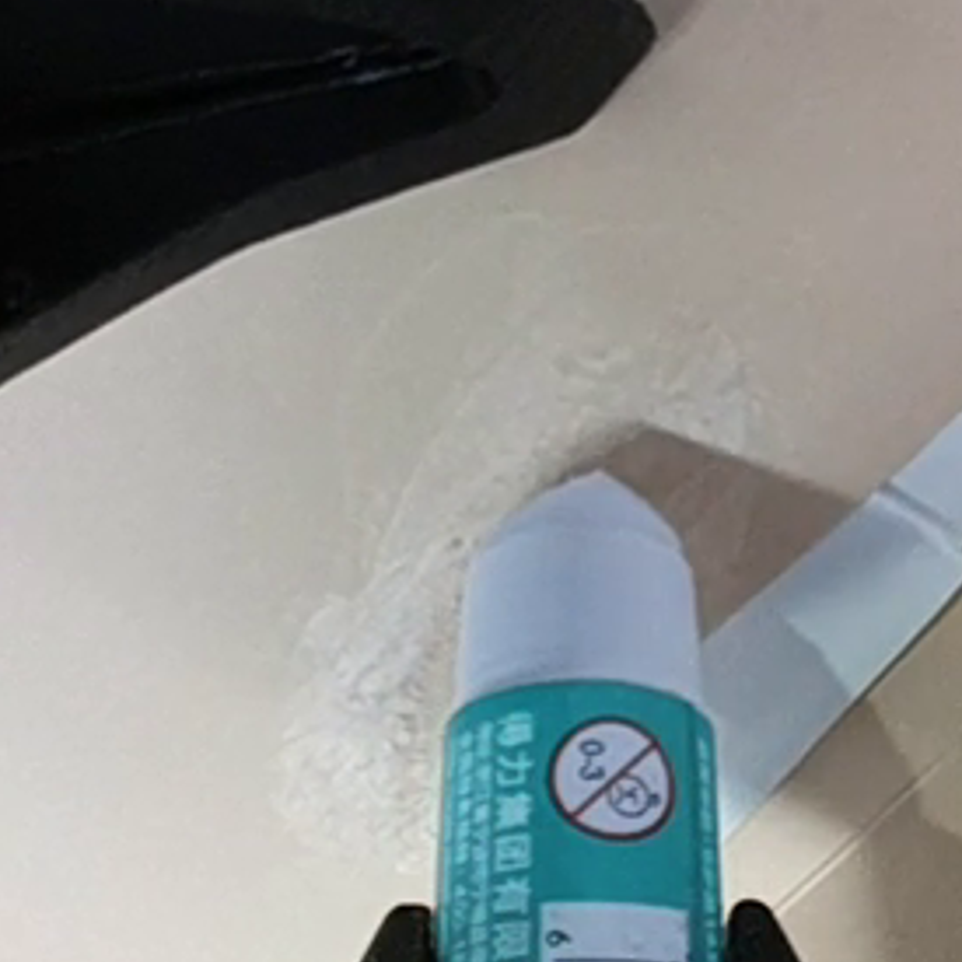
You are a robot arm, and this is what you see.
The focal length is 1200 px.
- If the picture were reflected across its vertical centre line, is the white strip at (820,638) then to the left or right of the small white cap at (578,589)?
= left
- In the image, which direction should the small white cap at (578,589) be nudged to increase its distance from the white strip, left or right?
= left
